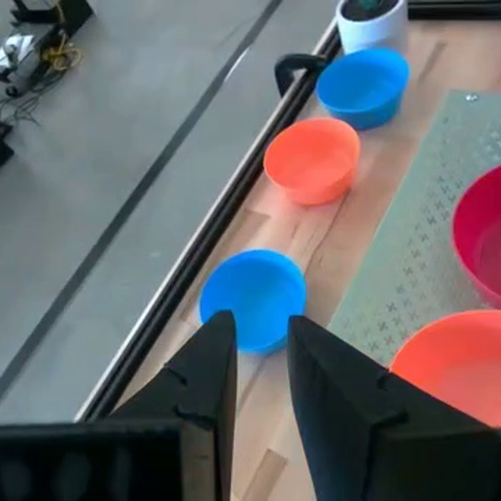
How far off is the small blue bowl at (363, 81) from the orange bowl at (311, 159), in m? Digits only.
0.150
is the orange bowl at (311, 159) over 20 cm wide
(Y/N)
N.
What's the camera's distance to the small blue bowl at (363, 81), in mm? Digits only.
642
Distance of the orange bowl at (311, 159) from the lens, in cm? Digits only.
60.6
